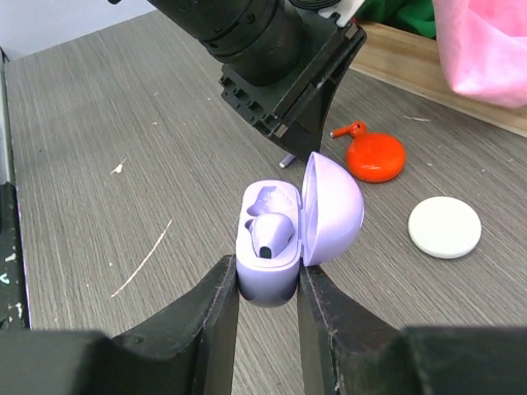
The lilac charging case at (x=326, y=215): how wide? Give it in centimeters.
That'd be about 4.6 cm.

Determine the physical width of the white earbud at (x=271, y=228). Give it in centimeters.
Somewhere near 1.4 cm.

